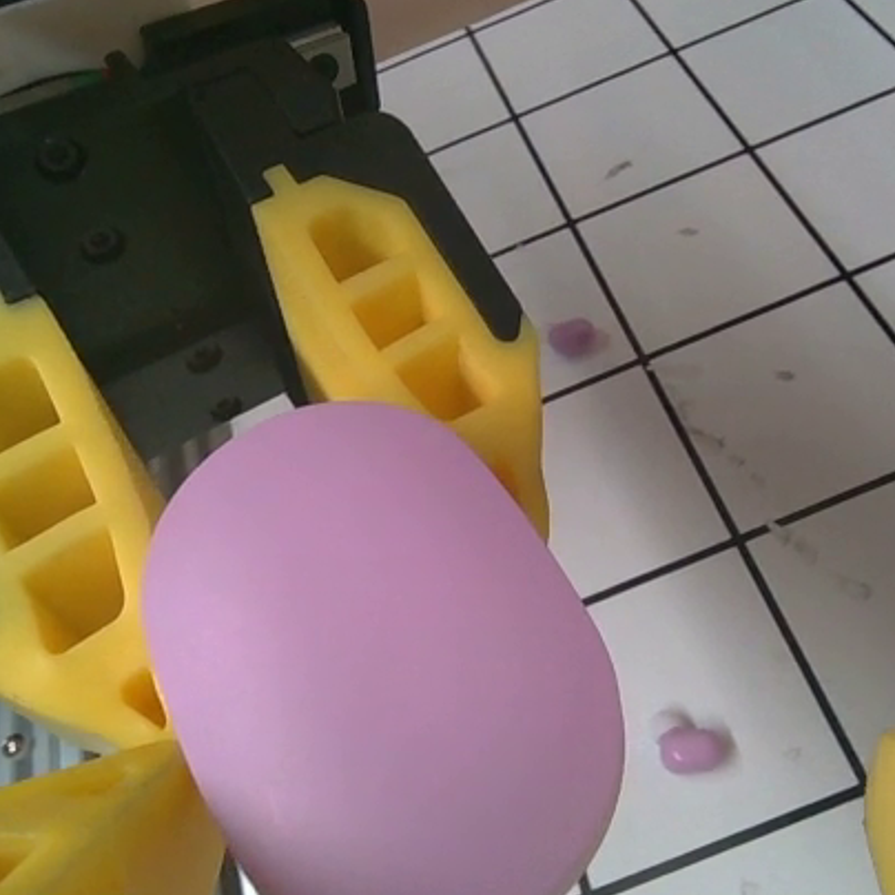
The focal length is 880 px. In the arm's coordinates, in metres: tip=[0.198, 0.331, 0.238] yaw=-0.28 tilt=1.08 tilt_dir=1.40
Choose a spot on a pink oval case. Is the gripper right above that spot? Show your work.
Pink oval case: at (386, 681)
Where the gripper would land: (546, 782)
Gap right in the image ≈ -0.011 m
Gap up in the image ≈ 0.004 m
Image right, in the arm's axes = (cos(yaw), sin(yaw)) = (cos(-0.28), sin(-0.28)) = (0.961, -0.276)
Image up, in the arm's axes = (-sin(yaw), cos(yaw)) = (0.276, 0.961)
Move = gap right × image right + gap up × image up = -0.011 × (0.961, -0.276) + 0.004 × (0.276, 0.961) = (-0.009, 0.007) m
Goal = tip + move = (0.198, 0.331) + (-0.009, 0.007) = (0.189, 0.338) m
Distance to move = √((-0.009)² + 0.007²) = 0.011 m
Lined up (within 0.02 m)? 0.011 < 0.02, so yes
